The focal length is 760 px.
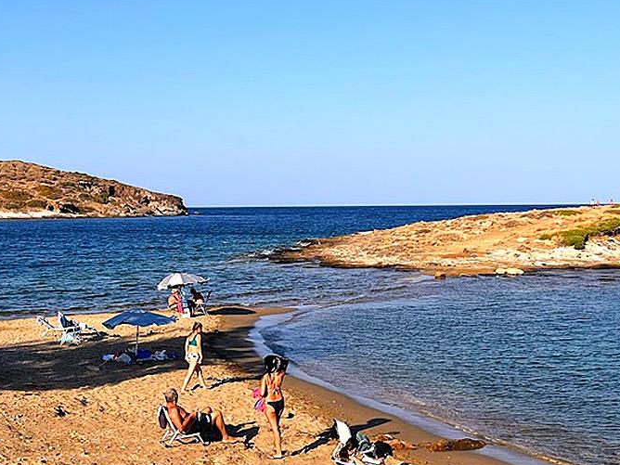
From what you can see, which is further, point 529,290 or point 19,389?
point 529,290

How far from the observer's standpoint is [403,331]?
2850 cm

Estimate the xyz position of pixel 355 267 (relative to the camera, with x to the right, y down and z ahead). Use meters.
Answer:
(3.33, 2.62, 56.19)

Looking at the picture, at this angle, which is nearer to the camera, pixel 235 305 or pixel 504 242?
pixel 235 305

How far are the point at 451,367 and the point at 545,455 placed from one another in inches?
301

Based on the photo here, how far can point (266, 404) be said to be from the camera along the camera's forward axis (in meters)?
13.8

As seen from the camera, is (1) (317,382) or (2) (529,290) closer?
(1) (317,382)

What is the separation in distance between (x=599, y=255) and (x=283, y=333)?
3614cm

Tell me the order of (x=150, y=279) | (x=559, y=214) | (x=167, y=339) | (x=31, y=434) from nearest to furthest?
1. (x=31, y=434)
2. (x=167, y=339)
3. (x=150, y=279)
4. (x=559, y=214)

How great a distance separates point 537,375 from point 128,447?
11.8 m

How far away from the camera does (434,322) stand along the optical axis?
1195 inches

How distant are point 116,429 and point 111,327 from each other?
767 centimetres

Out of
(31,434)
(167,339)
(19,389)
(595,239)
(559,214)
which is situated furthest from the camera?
(559,214)

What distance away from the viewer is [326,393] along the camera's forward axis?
19.2 m

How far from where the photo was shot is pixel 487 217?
7576 cm

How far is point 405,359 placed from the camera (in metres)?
23.4

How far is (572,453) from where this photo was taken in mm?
14465

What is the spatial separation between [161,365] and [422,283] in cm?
2582

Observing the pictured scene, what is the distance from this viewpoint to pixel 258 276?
169 feet

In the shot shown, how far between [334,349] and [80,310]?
15448 mm

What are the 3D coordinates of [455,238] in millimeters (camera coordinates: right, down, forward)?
(12522, 496, 65611)

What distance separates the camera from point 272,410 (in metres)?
13.7

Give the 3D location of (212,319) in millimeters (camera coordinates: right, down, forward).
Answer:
(-4144, 3698, 32011)
